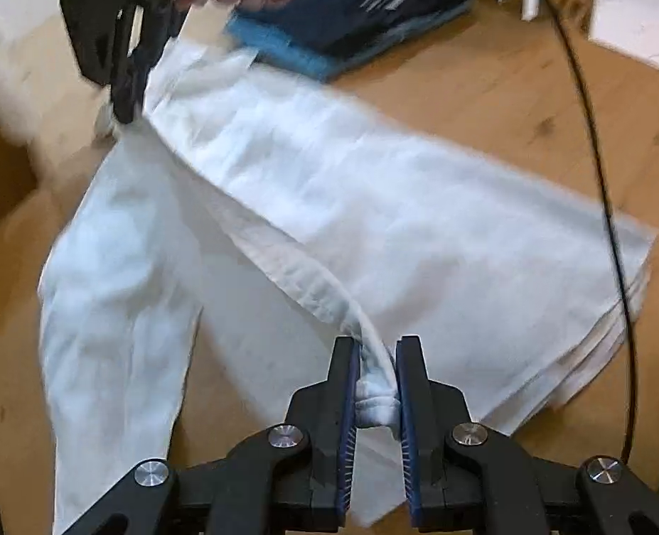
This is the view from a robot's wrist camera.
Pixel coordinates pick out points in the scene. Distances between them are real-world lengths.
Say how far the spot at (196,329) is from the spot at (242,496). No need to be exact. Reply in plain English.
About 25 cm, straight-line.

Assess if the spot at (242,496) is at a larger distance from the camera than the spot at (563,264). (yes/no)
no

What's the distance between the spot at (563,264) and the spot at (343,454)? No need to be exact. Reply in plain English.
roughly 26 cm

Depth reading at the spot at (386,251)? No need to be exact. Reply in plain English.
32 cm or so.

